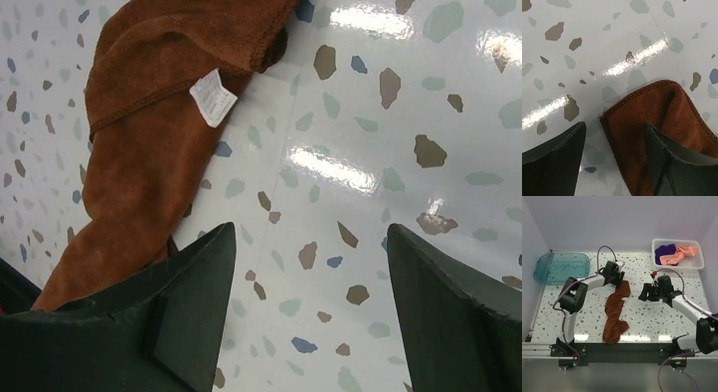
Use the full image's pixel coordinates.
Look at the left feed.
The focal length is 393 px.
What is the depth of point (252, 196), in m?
0.265
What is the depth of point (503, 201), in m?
0.192
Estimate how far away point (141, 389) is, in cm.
7.0
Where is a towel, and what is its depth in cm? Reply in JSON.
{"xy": [177, 51], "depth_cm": 24.3}
